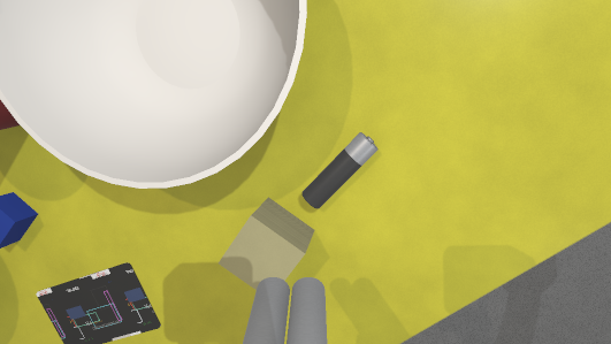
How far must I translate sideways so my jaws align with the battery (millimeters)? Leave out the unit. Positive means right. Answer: 24
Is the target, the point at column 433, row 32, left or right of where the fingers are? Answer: right
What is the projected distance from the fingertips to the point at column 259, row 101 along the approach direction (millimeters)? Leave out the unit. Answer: 66
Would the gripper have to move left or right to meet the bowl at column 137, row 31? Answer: left
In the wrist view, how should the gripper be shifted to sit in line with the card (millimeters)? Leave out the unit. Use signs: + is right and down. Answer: (-149, 81)
